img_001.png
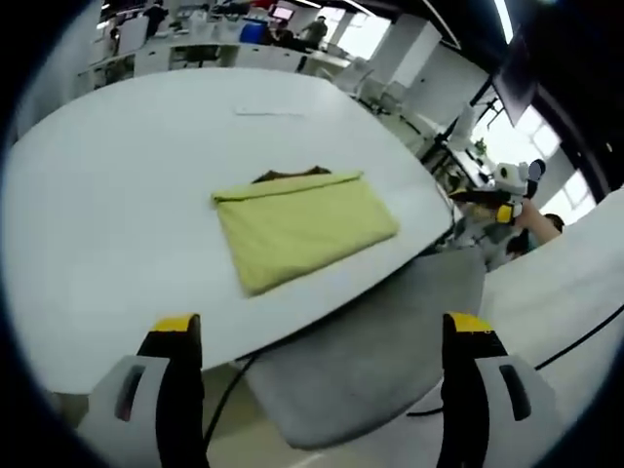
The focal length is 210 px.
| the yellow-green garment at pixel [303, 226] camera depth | 14.3 in |
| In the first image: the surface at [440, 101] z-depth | 135.7 in |
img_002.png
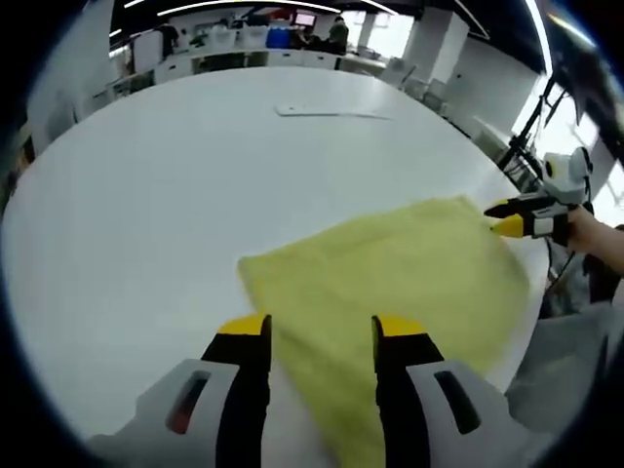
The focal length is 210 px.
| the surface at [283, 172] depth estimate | 9.7 in |
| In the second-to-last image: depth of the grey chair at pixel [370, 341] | 11.6 in |
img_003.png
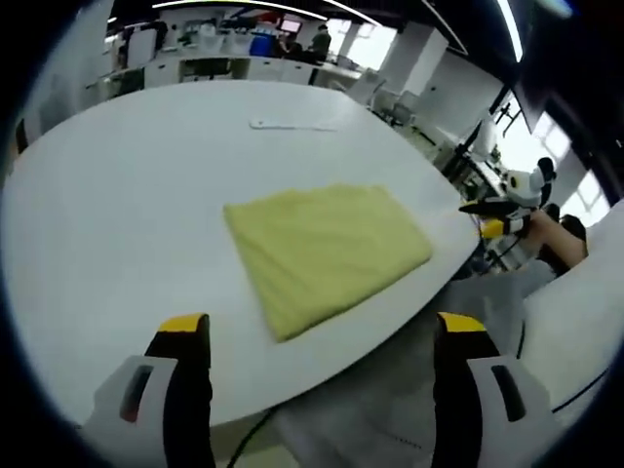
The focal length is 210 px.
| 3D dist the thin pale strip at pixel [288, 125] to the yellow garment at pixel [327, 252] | 17.6 in |
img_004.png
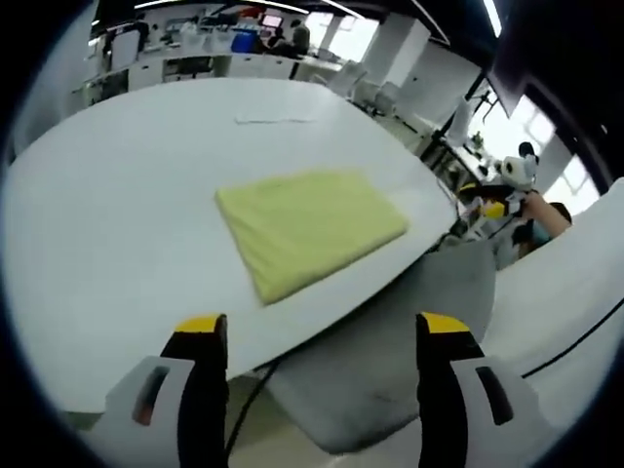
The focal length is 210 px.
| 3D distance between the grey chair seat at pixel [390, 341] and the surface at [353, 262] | 6.1 in |
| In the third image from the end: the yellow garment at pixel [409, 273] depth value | 7.3 in |
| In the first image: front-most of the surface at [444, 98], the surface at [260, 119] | The surface at [260, 119] |
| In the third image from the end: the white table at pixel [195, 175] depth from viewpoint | 8.5 in |
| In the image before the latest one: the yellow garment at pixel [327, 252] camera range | 12.5 in |
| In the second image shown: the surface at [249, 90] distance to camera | 17.2 in |
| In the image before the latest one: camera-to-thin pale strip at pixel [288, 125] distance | 22.4 in |
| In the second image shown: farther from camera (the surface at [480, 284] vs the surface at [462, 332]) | The surface at [480, 284] |
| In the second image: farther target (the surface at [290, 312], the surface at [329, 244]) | The surface at [329, 244] |
